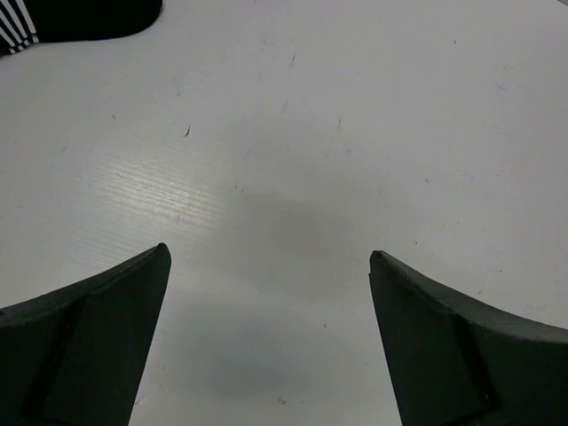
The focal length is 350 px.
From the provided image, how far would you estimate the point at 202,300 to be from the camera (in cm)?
33.3

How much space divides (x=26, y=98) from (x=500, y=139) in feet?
1.750

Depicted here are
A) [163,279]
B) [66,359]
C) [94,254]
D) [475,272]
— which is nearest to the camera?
[66,359]

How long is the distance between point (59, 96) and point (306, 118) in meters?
0.243

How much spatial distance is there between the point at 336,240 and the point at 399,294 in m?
0.265

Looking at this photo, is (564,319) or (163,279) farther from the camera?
(564,319)

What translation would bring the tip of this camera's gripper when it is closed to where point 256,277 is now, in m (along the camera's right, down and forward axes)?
(-0.021, 0.044, 0.199)

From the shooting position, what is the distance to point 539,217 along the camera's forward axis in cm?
44.8

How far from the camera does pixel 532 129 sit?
462 millimetres

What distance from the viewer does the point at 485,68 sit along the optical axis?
1.486 feet

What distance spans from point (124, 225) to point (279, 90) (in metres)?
0.212

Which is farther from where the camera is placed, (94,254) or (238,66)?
(238,66)

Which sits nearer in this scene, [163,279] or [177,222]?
[163,279]

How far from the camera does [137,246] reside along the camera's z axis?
0.324 metres

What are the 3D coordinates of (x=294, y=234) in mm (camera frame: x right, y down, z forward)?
(12, 20, 363)

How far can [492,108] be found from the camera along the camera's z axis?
448mm

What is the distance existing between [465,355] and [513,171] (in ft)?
1.524

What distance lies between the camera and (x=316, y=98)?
38.7cm

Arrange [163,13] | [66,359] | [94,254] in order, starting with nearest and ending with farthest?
[66,359] < [94,254] < [163,13]

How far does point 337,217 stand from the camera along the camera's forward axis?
377 millimetres

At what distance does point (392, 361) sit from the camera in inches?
4.73

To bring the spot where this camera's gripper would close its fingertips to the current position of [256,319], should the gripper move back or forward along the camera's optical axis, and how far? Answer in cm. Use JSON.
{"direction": "forward", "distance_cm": 19.4}

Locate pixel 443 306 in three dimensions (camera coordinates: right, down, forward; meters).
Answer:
(0.040, 0.023, 0.085)

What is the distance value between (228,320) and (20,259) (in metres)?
0.191

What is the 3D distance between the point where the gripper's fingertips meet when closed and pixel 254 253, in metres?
0.204

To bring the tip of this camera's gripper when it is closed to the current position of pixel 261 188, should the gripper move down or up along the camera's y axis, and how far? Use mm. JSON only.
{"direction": "up", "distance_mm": 45}

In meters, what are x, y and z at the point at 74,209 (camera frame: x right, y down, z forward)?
(-0.190, -0.006, 0.314)
